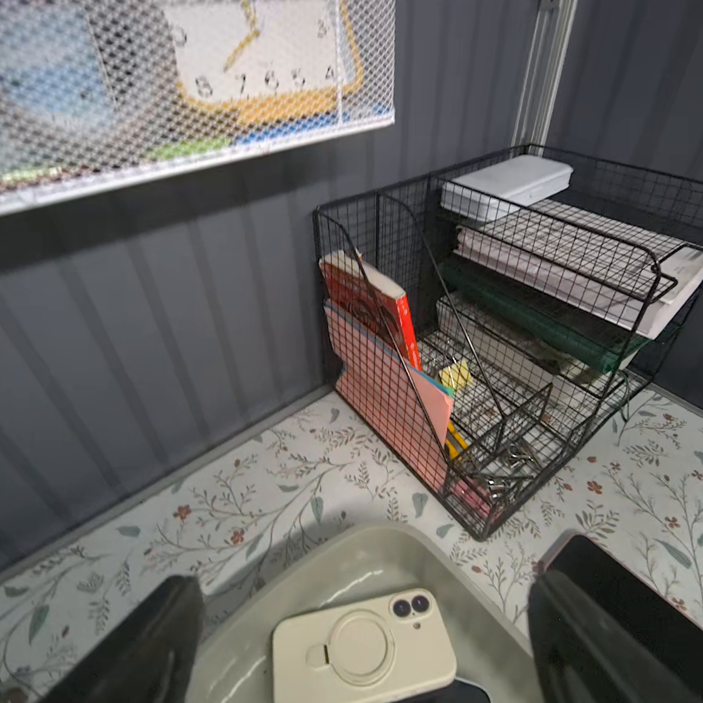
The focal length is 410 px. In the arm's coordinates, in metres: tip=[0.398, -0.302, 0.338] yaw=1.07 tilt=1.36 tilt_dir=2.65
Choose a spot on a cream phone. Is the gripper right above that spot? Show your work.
Cream phone: pixel (363, 654)
Spot straight below the gripper: below the picture
Gap right in the picture ≈ -0.014 m
Gap up in the picture ≈ 0.081 m
Picture right, in the arm's axes = (cos(yaw), sin(yaw)) = (cos(1.07), sin(1.07)) = (0.480, 0.877)
Picture up, in the arm's axes = (-sin(yaw), cos(yaw)) = (-0.877, 0.480)
Move = gap right · picture right + gap up · picture up = -0.014 · (0.480, 0.877) + 0.081 · (-0.877, 0.480) = (-0.078, 0.027) m
Goal = tip + move = (0.398, -0.302) + (-0.078, 0.027) = (0.320, -0.275) m
Length of the move = √((-0.078)² + 0.027²) = 0.083 m
Lined up (within 0.02 m)? 0.083 ≥ 0.02, so no
